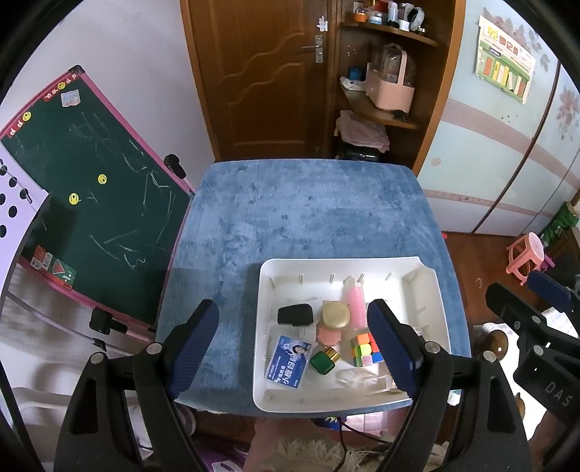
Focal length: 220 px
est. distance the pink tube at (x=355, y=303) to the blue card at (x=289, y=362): 15 centimeters.
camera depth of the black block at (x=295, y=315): 35 centimeters.
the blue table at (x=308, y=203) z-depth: 55 centimeters.
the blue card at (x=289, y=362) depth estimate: 31 centimeters.
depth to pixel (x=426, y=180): 95 centimeters.
